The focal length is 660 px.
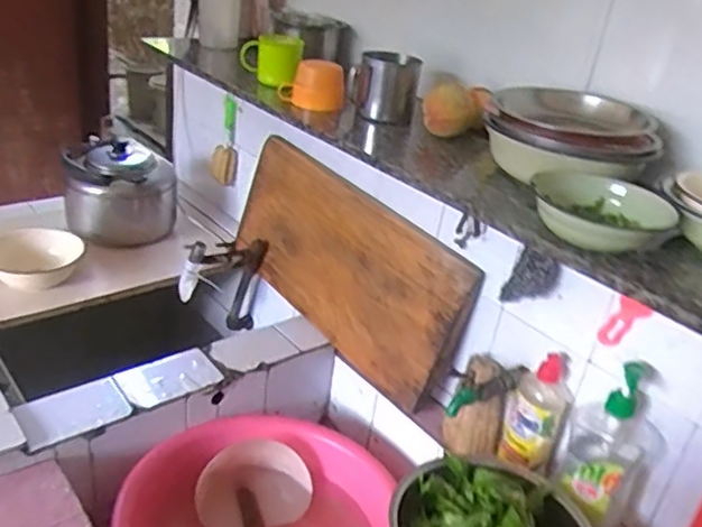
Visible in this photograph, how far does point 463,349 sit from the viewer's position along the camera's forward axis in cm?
103.3

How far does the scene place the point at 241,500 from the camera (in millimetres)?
1028

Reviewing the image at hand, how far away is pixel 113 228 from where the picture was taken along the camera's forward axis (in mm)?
1378

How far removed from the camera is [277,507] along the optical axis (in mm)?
1036

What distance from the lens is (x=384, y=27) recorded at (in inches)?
64.87

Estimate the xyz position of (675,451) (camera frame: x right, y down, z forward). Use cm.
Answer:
(40.9, 23.6, 82.7)

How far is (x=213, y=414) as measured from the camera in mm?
1066

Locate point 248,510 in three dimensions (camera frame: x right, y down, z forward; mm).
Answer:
(-160, 385, 1024)

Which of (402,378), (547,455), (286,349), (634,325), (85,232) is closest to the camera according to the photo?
(634,325)

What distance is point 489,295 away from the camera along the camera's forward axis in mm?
993

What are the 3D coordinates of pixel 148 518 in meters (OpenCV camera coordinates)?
(-0.295, 0.372, 0.958)

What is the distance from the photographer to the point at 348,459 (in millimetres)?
1133

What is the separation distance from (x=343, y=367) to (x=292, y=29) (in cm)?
62.5

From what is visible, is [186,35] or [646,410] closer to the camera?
[646,410]

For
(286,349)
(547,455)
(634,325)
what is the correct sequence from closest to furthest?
(634,325) < (547,455) < (286,349)

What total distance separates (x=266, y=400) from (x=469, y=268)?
425mm

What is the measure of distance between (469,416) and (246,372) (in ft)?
1.22

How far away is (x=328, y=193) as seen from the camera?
118.4 centimetres

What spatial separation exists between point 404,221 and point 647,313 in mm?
385

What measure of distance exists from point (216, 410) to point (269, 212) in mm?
414

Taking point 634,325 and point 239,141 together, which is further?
point 239,141

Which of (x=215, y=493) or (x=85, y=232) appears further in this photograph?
(x=85, y=232)

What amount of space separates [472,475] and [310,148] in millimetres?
700
